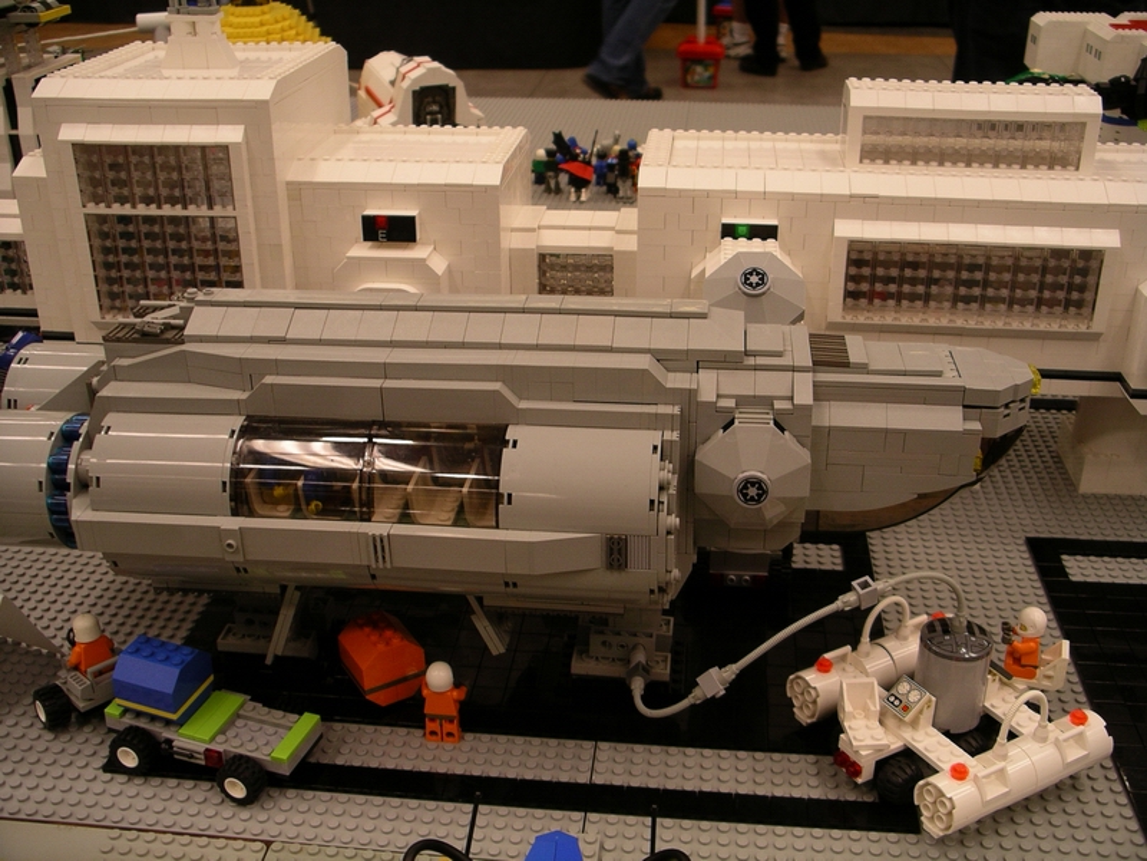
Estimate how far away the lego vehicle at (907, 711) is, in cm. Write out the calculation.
Endpoints: (874, 605), (1097, 763)
Actual span: about 12.6 cm
Span in pixels = sqrt((1097 - 874)^2 + (763 - 605)^2) = 273 px
Focal length: about 1220 px
Depth = focal length * actual span / span in pixels = 1220 * 12.6 / 273 = 56.3 cm
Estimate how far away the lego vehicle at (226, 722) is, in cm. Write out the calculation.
Endpoints: (112, 677), (322, 733)
Actual span: about 9.8 cm
Span in pixels = sqrt((322 - 112)^2 + (733 - 677)^2) = 217 px
Depth = focal length * actual span / span in pixels = 1220 * 9.8 / 217 = 55.1 cm
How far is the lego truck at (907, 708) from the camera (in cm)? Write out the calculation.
Endpoints: (836, 758), (1068, 644)
Actual span: about 11.9 cm
Span in pixels = sqrt((1068 - 836)^2 + (758 - 644)^2) = 258 px
Depth = focal length * actual span / span in pixels = 1220 * 11.9 / 258 = 56.3 cm
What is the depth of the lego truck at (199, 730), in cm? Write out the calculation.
Endpoints: (112, 676), (322, 733)
Actual span: about 9.8 cm
Span in pixels = sqrt((322 - 112)^2 + (733 - 676)^2) = 218 px
Depth = focal length * actual span / span in pixels = 1220 * 9.8 / 218 = 54.8 cm
